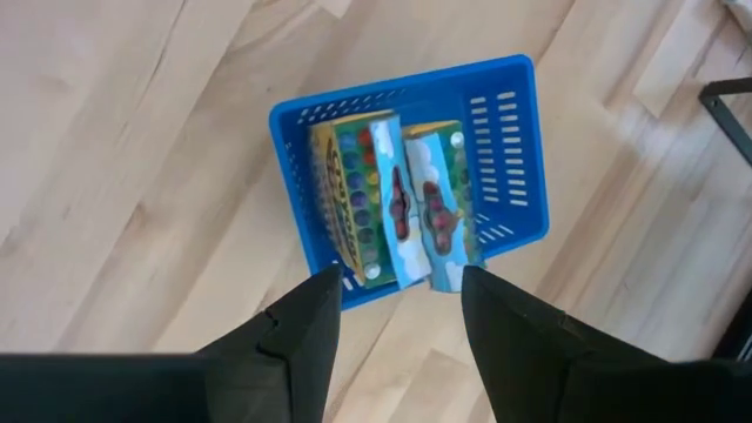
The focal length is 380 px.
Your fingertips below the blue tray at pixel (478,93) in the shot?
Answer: yes
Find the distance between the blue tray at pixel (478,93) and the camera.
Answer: approx. 10 inches
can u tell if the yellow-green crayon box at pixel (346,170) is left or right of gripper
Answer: left
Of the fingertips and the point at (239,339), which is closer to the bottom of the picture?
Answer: the point at (239,339)
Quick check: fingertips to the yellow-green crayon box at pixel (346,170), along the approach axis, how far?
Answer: approx. 2 inches
